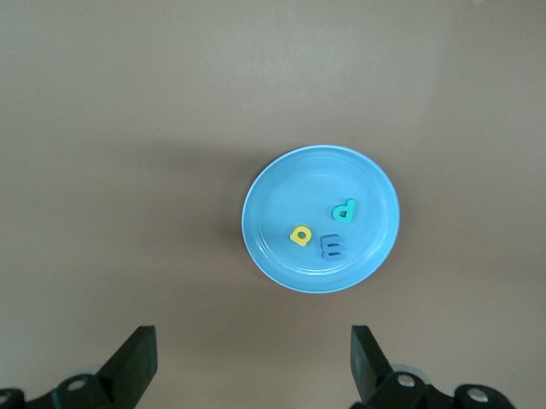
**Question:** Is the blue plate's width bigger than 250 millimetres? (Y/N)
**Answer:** N

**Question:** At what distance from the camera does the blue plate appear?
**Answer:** around 430 millimetres

